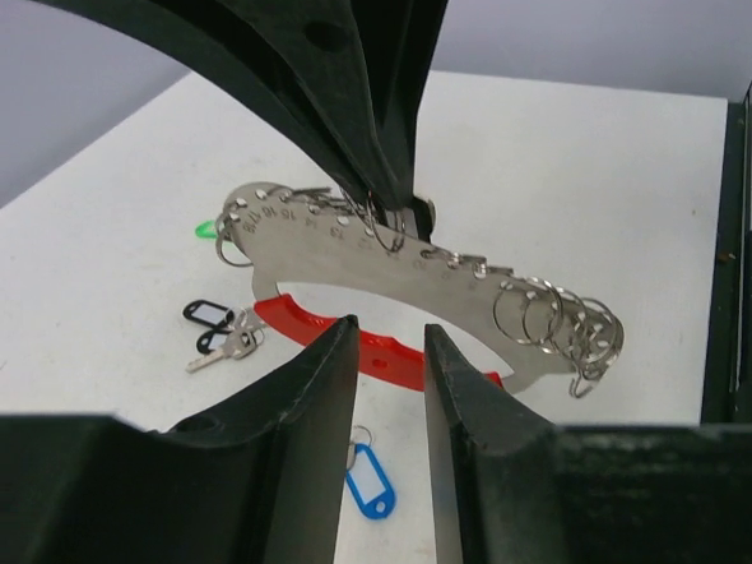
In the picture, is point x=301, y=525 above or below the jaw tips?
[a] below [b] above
[a]

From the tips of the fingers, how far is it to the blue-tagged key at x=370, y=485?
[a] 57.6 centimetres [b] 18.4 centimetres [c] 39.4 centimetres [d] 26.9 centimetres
[b]

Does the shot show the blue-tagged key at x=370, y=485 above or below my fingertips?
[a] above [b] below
[b]

